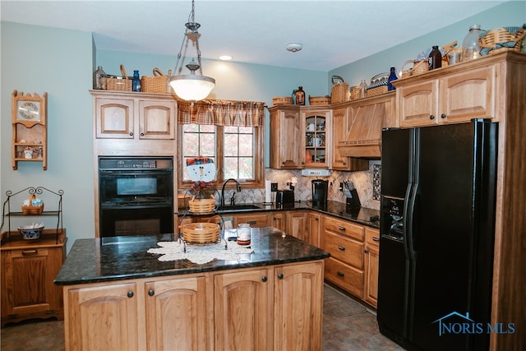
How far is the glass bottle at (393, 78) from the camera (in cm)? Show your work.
Edges: (394, 66), (389, 91)
Real size ≈ 26.9 cm
Size in the image = sqrt((394 - 389)^2 + (91 - 66)^2) = 25 px
Focal length ≈ 380 px
Depth = focal length * real size / size in the image = 380 * 26.9 / 25 = 408.9 cm
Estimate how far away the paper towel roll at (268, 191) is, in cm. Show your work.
Edges: (268, 180), (268, 202)
Real size ≈ 31.5 cm
Size in the image = 202 - 180 = 22 px
Depth = focal length * real size / size in the image = 380 * 31.5 / 22 = 544.1 cm
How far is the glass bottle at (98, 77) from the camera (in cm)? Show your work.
Edges: (101, 66), (94, 89)
Real size ≈ 26.0 cm
Size in the image = sqrt((101 - 94)^2 + (89 - 66)^2) = 24 px
Depth = focal length * real size / size in the image = 380 * 26.0 / 24 = 411.7 cm
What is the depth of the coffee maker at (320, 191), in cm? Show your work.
Edges: (319, 179), (319, 207)
Real size ≈ 38.6 cm
Size in the image = 207 - 179 = 28 px
Depth = focal length * real size / size in the image = 380 * 38.6 / 28 = 523.9 cm
